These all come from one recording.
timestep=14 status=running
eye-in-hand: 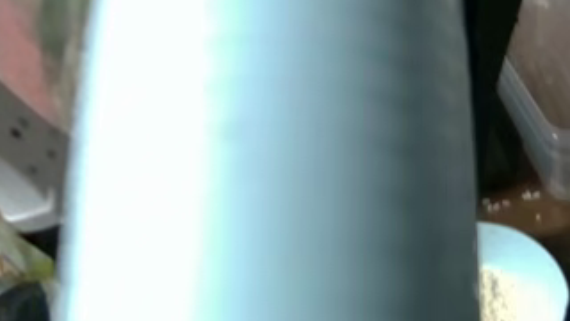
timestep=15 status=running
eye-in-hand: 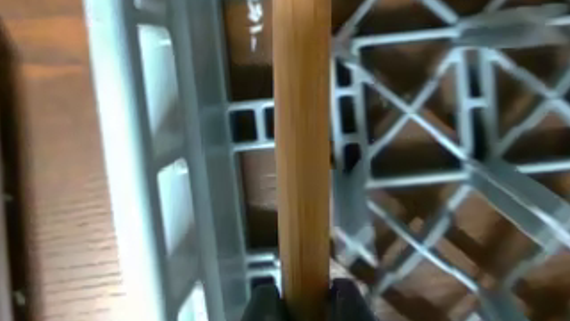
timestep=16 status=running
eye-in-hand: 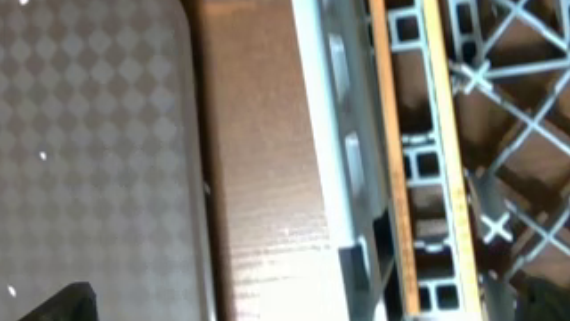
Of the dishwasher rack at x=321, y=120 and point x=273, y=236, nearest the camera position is the dishwasher rack at x=321, y=120.
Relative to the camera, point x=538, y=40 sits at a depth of 10 inches.
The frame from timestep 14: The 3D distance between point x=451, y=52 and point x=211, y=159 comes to 2 inches.
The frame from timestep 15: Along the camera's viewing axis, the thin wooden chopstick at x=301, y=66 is 3 inches out.
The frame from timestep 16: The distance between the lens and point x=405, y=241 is 11 inches.
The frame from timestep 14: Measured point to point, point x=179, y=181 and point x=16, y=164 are 15 inches apart.
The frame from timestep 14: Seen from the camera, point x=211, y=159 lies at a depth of 3 inches.
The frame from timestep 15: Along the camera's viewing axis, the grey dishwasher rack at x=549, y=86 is 8 inches out.
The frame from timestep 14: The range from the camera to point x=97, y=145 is 3 inches.
